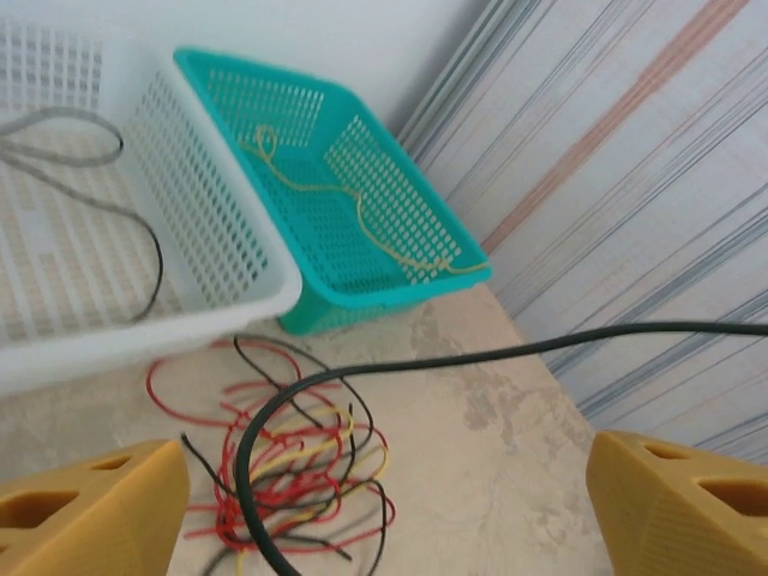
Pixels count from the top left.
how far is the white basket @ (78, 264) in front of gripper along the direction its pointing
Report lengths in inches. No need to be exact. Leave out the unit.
11
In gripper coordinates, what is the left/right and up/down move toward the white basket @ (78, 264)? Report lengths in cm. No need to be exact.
left 25; down 8
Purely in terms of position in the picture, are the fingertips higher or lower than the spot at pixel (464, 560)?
higher
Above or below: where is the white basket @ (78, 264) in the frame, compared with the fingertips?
above
